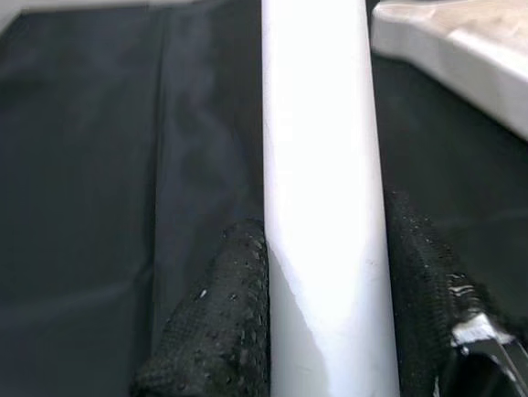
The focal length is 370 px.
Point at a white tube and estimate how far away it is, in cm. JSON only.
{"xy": [333, 346], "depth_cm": 7.1}
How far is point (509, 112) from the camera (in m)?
0.248
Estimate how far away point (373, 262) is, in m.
0.076
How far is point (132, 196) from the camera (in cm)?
21.6
